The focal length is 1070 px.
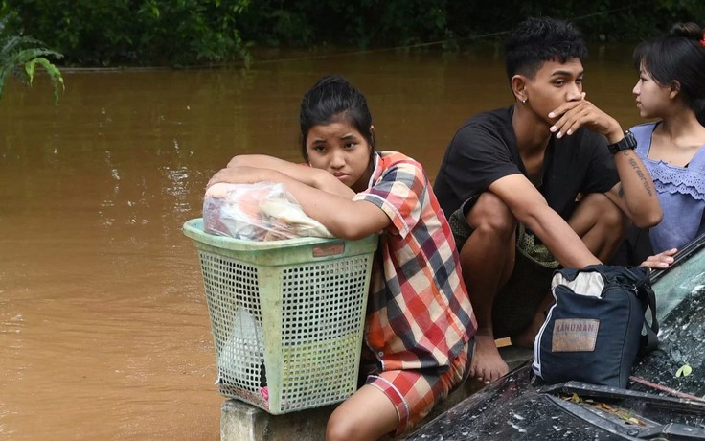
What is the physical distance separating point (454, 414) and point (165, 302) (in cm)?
308

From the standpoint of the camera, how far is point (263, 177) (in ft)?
10.6

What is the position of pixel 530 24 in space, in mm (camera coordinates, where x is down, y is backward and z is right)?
(-723, -3957, 656)

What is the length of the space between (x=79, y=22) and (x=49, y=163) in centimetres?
499

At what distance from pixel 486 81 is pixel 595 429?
10.7 m

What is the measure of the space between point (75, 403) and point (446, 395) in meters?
1.82

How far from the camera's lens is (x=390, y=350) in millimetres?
3357

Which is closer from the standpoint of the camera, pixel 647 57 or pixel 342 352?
pixel 342 352

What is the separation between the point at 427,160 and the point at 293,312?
19.1 feet

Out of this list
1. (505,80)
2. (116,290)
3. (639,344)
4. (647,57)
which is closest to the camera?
(639,344)

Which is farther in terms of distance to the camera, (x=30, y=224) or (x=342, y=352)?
(x=30, y=224)

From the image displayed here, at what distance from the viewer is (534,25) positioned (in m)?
3.91

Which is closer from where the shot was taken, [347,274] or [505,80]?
[347,274]

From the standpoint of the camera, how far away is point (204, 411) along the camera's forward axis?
4422mm

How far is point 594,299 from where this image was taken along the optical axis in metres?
2.96

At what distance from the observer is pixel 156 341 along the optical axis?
5.11 meters

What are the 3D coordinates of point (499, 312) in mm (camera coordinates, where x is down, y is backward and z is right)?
(346, -4059, 557)

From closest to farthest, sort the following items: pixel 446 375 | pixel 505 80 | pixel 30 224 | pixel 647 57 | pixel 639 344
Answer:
pixel 639 344
pixel 446 375
pixel 647 57
pixel 30 224
pixel 505 80

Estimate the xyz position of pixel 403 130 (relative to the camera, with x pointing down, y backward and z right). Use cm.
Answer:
(-84, -1002, 48)

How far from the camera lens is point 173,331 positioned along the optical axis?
5.25 meters

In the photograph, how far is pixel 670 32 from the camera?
4.27 m

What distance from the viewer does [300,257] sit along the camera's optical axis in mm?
3035

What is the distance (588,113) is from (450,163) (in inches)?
21.0
